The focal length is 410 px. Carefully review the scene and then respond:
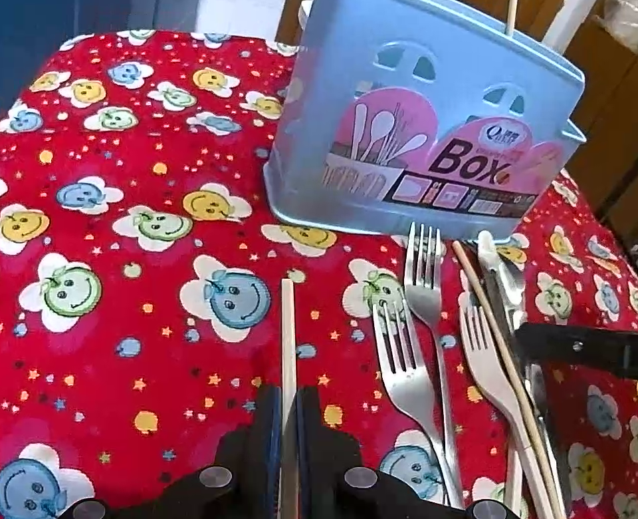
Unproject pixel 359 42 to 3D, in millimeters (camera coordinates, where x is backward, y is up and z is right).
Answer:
(-160, 94, 19)

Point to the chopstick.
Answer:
[286,339]

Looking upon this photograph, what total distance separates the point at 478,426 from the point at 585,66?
4.193 feet

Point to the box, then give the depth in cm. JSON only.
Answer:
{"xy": [425, 133], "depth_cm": 19.6}

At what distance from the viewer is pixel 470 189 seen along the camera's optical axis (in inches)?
9.31

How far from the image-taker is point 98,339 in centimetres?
14.5

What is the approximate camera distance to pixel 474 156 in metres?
0.211

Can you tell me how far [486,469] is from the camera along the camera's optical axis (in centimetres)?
16.2

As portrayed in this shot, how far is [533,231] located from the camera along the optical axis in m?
0.321

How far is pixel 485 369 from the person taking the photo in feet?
0.628

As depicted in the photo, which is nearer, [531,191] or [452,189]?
[452,189]

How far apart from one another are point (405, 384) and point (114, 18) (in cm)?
92.1

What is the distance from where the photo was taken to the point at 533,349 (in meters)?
0.195

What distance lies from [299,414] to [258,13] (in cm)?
147.7

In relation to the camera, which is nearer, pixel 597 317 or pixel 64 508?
pixel 64 508

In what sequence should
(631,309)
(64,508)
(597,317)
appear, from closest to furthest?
(64,508)
(597,317)
(631,309)

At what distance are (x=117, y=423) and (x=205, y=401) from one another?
35 mm

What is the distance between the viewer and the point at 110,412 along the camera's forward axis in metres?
0.130

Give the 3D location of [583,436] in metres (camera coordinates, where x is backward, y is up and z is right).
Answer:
(-0.188, -0.100, 0.158)
